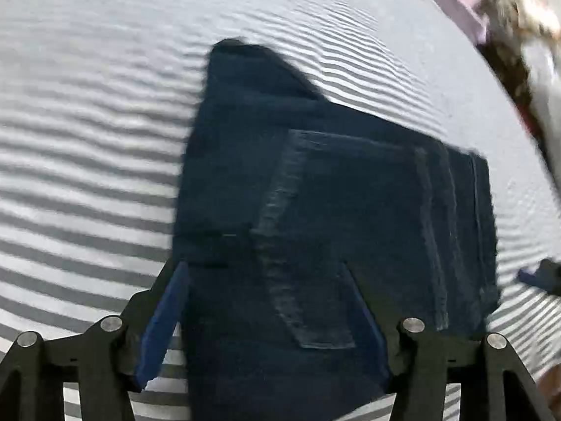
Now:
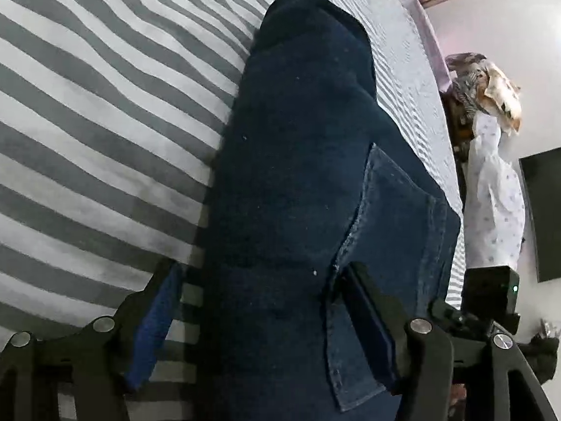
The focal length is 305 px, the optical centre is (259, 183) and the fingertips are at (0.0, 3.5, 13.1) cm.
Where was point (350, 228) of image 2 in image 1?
[269, 200]
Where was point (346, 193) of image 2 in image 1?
[251, 176]
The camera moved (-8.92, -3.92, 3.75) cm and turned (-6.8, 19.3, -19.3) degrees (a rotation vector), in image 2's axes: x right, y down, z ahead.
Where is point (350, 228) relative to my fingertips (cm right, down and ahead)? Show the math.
In image 1: (269, 200)
Lens distortion: small
Corrected for the turn = (269, 200) rotated by (6.8, -19.3, 19.3) degrees = (165, 149)
Disparity in x = 165 - 350 = -185 px
Pixels from centre = 165 - 259 = -94 px
Depth = (focal length · move right - pixels from centre · move ahead) / disparity = (305 · (-8.92) - (-94) · 3.75) / (-185) = (-2720.6 - (-352.5)) / (-185) = -2368.1 / (-185) = 12.8 cm
Right of the camera ≈ 4.0 cm
Down from the camera ≈ 2.0 cm
Offset = (right, down, depth) - fingertips = (4.0, 2.0, 12.8) - (0.0, 3.5, 13.1) = (4.0, -1.5, -0.3) cm
If I closed now, would that point be between the fingertips? maybe
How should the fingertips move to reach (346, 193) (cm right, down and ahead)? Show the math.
In image 1: (251, 176)
Lens distortion: small
Corrected for the turn = (251, 176) rotated by (6.8, -19.3, 19.3) degrees = (154, 118)
Disparity in x = 154 - 346 = -192 px
Pixels from centre = 154 - 259 = -105 px
Depth = (focal length · move right - pixels from centre · move ahead) / disparity = (305 · (-8.92) - (-105) · 3.75) / (-192) = (-2720.6 - (-393.75)) / (-192) = -2326.85 / (-192) = 12.1 cm
Right of the camera = (x - centre x) · depth / focal length = (346 - 259) · 12.1 / 305 = 3.5 cm
Down from the camera = (y - centre y) · depth / focal length = (193 - 183) · 12.1 / 305 = 0.4 cm
Offset = (right, down, depth) - fingertips = (3.5, 0.4, 12.1) - (0.0, 3.5, 13.1) = (3.5, -3.1, -1.0) cm
If I closed now, would that point be between the fingertips? no
